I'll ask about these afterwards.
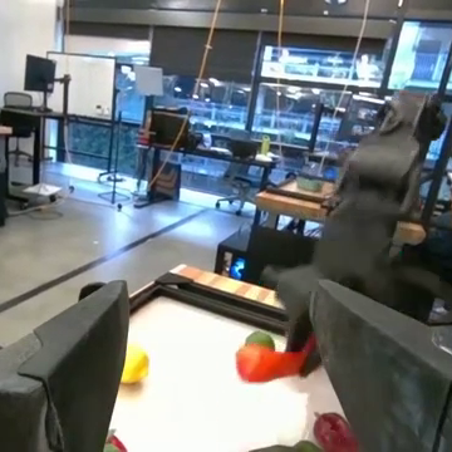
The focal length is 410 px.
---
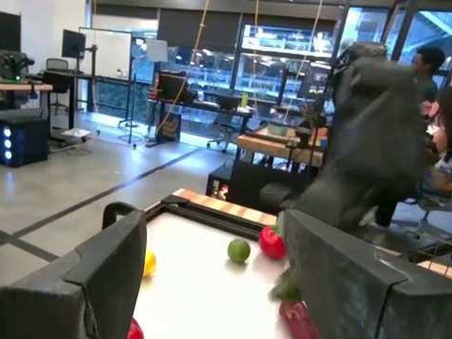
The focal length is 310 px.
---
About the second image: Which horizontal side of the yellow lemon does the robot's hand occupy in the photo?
right

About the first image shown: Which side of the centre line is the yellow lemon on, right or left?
left

